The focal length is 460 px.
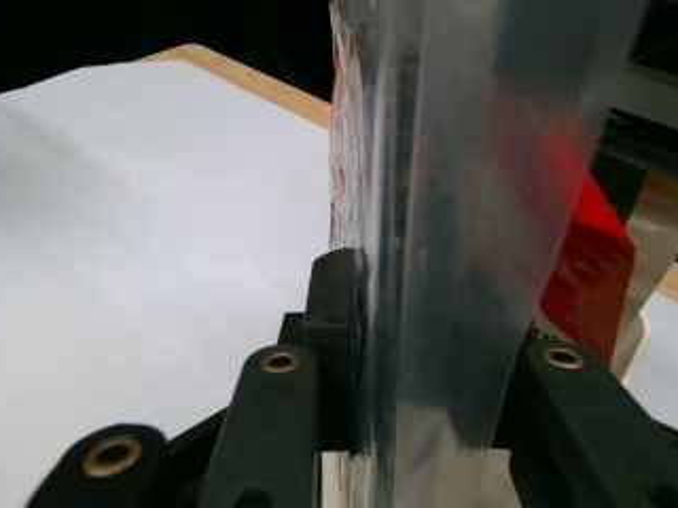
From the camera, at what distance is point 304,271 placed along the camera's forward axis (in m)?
0.377

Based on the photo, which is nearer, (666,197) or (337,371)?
(337,371)

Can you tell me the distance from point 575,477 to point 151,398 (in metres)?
0.291

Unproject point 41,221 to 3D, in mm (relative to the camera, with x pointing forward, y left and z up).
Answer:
(407, 259, 29)

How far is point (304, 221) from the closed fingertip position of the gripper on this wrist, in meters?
0.313

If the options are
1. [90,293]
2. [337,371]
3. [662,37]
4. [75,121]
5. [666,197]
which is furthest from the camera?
[662,37]

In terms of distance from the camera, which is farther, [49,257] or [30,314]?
[49,257]

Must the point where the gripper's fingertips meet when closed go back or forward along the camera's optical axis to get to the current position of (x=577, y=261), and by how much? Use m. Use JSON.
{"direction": "forward", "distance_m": 0.033}

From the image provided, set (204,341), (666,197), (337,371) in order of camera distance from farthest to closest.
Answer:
(204,341)
(666,197)
(337,371)

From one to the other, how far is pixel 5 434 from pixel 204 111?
39.1cm

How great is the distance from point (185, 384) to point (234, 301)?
0.238ft

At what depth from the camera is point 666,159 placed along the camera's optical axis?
173.7 cm

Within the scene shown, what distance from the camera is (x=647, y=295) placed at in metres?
0.224

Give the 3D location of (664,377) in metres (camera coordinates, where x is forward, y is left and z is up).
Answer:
(0.322, -0.234, -0.089)

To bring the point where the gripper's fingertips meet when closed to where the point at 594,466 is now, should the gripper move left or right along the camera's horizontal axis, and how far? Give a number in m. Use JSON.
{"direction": "right", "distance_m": 0.017}

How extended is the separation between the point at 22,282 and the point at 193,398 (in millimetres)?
178

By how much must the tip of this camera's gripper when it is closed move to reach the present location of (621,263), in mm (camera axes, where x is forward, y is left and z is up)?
(25, -74, 4)

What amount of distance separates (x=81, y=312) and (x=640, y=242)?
14.16 inches

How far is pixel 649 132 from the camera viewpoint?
5.817 feet

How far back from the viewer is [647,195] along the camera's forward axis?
0.201m

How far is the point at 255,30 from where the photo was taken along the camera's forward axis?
1.542m

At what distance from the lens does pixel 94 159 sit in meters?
0.473

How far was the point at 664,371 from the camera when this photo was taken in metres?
0.326

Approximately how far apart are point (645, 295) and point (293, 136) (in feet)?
1.270

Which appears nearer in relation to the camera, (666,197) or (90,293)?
(666,197)

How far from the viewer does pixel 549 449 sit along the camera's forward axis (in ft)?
0.210

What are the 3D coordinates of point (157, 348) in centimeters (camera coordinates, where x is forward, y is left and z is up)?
(32.3, 12.6, -6.6)
